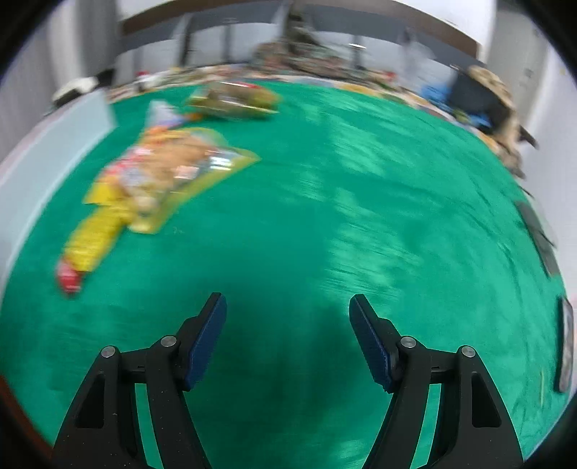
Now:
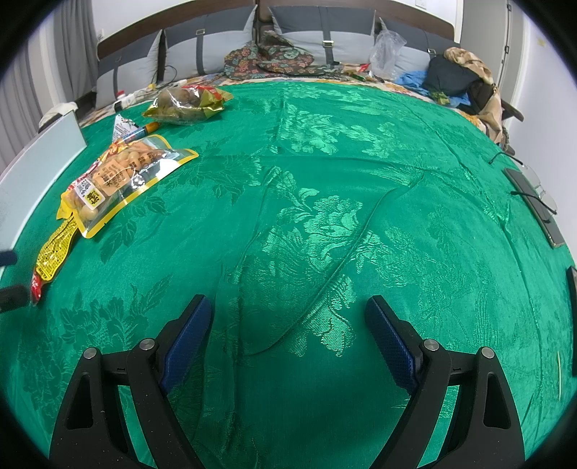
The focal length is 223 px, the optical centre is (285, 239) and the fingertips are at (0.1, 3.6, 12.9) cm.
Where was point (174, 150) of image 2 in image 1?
[226, 149]
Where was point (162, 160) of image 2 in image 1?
[216, 158]
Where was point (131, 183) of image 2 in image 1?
[187, 178]
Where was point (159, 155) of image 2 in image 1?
[215, 152]
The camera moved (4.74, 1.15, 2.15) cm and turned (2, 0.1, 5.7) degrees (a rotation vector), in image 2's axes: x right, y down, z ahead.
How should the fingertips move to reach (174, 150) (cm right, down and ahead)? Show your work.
In image 1: (226, 149)
Lens distortion: too large to triangulate
Depth ≈ 21.1 cm
Right of the camera ≈ -12.4 cm
Down from the camera ≈ -9.8 cm
Offset = (right, down, depth) − fingertips = (-12.4, -9.8, 21.1) − (0.1, 3.6, 12.9) = (-12.5, -13.4, 8.2) cm
Between the fingers? no
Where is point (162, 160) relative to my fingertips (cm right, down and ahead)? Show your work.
In image 1: (216, 158)
Lens distortion: too large to triangulate
Depth ≈ 19.1 cm
Right of the camera ≈ -12.5 cm
Down from the camera ≈ -7.9 cm
Offset = (right, down, depth) − fingertips = (-12.5, -7.9, 19.1) − (0.1, 3.6, 12.9) = (-12.6, -11.5, 6.2) cm
Between the fingers? no
